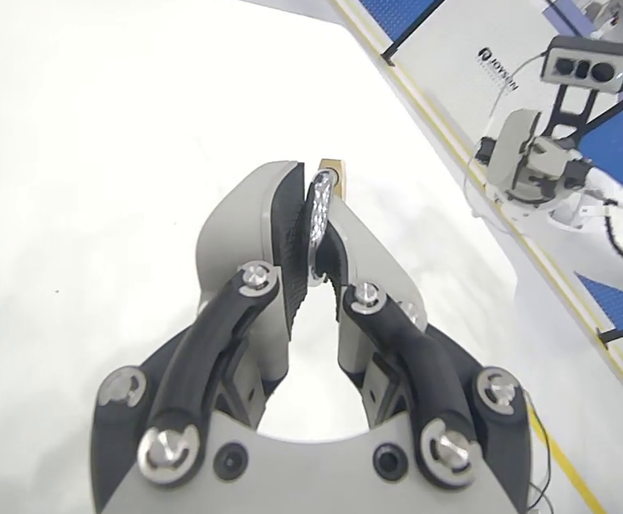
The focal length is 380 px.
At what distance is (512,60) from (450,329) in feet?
9.30

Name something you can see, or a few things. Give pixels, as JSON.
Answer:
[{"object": "shackle", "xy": [317, 214]}]

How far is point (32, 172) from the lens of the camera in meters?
0.22

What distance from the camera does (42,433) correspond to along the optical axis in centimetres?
18.5

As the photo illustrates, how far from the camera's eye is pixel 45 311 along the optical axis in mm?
203

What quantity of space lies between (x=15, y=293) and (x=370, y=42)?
326.1 cm

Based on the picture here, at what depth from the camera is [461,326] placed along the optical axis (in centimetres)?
48.5

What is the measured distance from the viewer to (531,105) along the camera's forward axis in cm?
257.8

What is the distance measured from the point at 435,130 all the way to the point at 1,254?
3037mm

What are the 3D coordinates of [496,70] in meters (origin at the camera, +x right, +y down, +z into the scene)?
(1.369, -1.365, 2.587)

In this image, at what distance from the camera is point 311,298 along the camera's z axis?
0.33 metres

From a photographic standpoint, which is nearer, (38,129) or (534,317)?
(38,129)

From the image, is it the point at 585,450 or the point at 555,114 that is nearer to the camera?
the point at 555,114

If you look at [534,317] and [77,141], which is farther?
[534,317]

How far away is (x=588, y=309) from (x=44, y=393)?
12.473 feet

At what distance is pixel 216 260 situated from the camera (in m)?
0.10

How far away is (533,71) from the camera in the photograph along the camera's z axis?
2.48m

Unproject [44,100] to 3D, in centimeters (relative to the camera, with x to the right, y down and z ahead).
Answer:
(-18.3, -10.5, 24.3)
